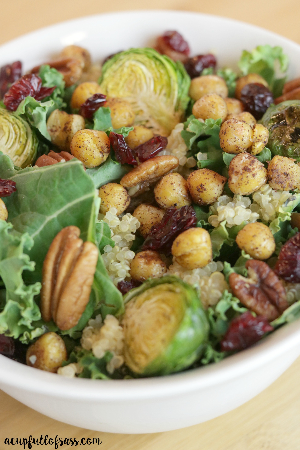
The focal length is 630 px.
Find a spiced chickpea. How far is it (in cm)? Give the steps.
Position in the image: (246, 174)
Edges: (243, 195), (249, 153)
Span in pixels = √((249 − 243)² + (195 − 153)²) = 42 px
Physical span ≈ 1.3 cm
Distance from the camera = focal length × physical span ÷ span in pixels = 630 × 1.3 ÷ 42 = 19.5 cm
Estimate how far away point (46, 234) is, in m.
0.18
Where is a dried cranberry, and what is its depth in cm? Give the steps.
Position in the image: (245, 331)
Edges: (220, 346), (266, 318)
Span in pixels = √((266 − 220)² + (346 − 318)²) = 54 px
Physical span ≈ 1.4 cm
Distance from the camera = focal length × physical span ÷ span in pixels = 630 × 1.4 ÷ 54 = 16.3 cm
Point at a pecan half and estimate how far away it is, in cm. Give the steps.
Position in the image: (67, 277)
Edges: (60, 328), (75, 226)
Span in pixels = √((75 − 60)² + (328 − 226)²) = 103 px
Physical span ≈ 2.8 cm
Distance from the camera = focal length × physical span ÷ span in pixels = 630 × 2.8 ÷ 103 = 17.1 cm
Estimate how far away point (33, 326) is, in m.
0.18
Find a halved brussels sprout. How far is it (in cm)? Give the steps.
Position in the image: (163, 327)
Edges: (155, 375), (172, 276)
Span in pixels = √((172 − 155)² + (375 − 276)²) = 100 px
Physical span ≈ 2.6 cm
Distance from the camera = focal length × physical span ÷ span in pixels = 630 × 2.6 ÷ 100 = 16.4 cm
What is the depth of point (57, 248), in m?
0.18
